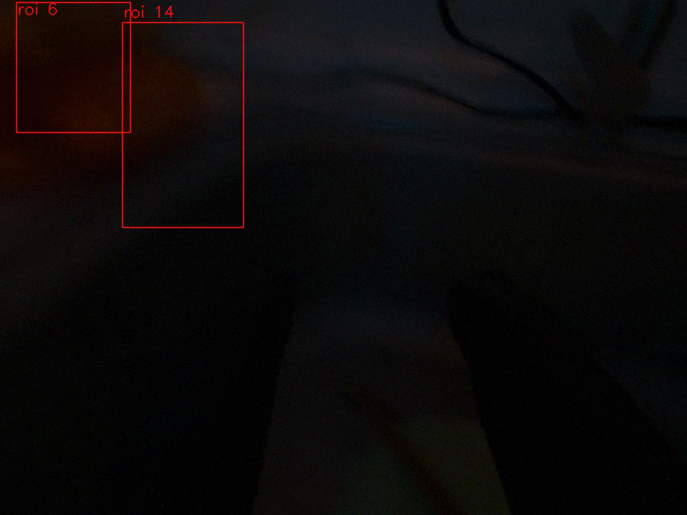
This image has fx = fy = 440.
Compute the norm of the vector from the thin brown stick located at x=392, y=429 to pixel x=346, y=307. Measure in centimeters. 9.7
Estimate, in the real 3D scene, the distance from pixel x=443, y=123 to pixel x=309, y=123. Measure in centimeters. 10.2
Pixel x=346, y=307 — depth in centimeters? 34.0
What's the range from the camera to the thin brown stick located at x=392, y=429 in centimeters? 29.8
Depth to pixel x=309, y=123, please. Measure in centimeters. 31.4
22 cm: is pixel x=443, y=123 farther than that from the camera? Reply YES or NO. YES
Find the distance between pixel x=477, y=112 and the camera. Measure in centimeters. 34.0
